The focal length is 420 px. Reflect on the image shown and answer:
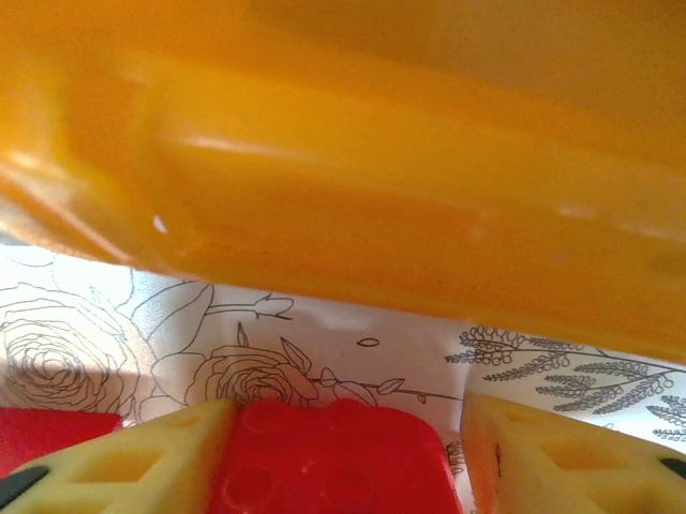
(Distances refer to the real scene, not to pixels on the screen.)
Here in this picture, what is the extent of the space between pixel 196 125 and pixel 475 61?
0.04 metres

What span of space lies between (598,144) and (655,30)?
0.02 meters

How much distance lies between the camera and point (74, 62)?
65 millimetres

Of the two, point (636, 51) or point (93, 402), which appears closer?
point (636, 51)

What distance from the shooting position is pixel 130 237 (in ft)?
0.25

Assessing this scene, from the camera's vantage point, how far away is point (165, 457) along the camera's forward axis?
0.07 metres

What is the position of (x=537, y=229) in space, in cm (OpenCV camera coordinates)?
(3.4, -0.5, 7.4)

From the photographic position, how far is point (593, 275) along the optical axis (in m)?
0.08

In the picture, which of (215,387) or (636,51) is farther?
(215,387)

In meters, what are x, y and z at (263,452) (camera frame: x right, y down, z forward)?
(-0.016, 0.037, 0.079)

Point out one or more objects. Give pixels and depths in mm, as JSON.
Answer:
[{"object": "red lego", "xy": [322, 470], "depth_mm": 77}]

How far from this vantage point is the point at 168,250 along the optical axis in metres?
0.08

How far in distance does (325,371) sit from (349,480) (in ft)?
0.07

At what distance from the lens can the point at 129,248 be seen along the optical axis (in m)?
0.08

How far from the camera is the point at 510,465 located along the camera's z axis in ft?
0.22

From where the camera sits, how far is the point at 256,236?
7.5 centimetres

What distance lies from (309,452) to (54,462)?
4.2 centimetres
